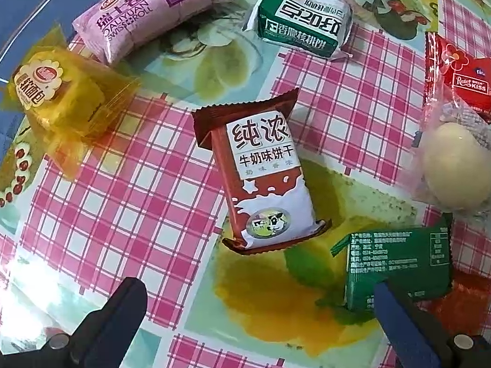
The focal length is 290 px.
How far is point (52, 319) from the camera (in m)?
0.139
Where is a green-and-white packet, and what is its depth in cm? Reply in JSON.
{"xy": [301, 20], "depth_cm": 15.9}
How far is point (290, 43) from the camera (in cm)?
17.6
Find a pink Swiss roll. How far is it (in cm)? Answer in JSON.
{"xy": [144, 10], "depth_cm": 14.7}
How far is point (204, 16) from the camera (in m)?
0.184
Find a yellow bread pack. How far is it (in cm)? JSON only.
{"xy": [64, 95], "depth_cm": 12.6}
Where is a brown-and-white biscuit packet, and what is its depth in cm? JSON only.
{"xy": [260, 178], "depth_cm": 13.9}
